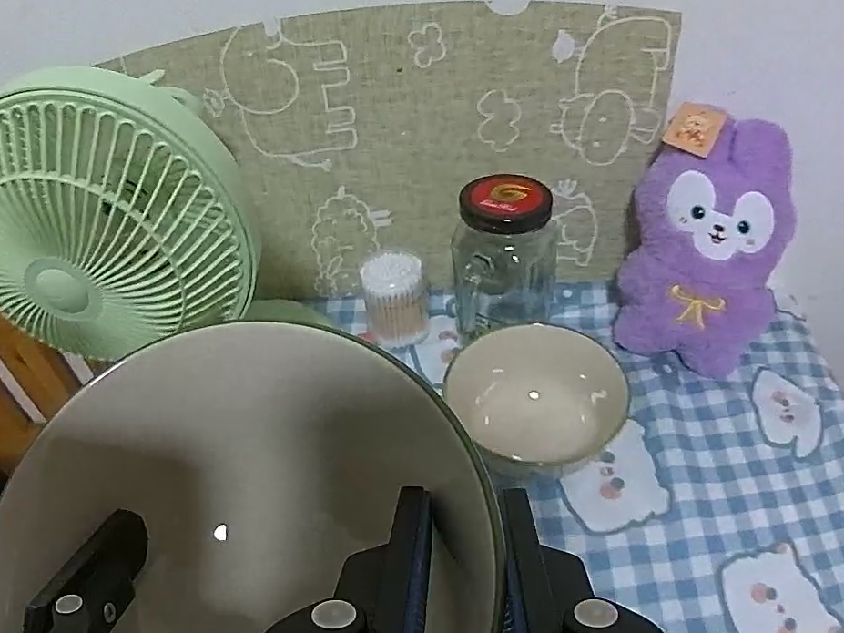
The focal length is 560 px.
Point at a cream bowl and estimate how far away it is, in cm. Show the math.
Location: (542, 398)
Endpoints: (494, 330), (588, 459)
Apparent span = sqrt((588 - 494)^2 + (459 - 330)^2) = 160 px
Real span: about 11.5 cm
Depth = focal length * real span / apparent span = 560 * 11.5 / 160 = 40.2 cm
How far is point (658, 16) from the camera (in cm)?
35.6
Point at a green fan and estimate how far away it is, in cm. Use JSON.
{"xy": [96, 209], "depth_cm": 21.5}
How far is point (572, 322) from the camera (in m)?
0.507
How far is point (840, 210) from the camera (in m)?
0.476
